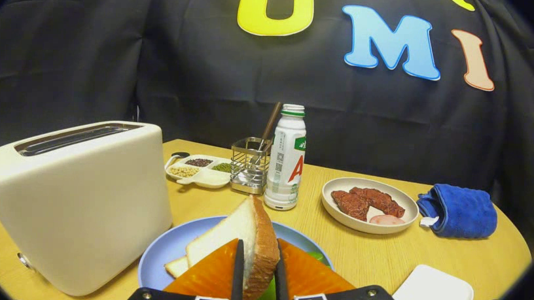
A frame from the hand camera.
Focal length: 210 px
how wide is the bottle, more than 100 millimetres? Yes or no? No
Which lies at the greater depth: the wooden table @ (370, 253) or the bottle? The bottle
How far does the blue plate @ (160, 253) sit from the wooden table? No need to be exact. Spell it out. Two hundred eighty-five millimetres
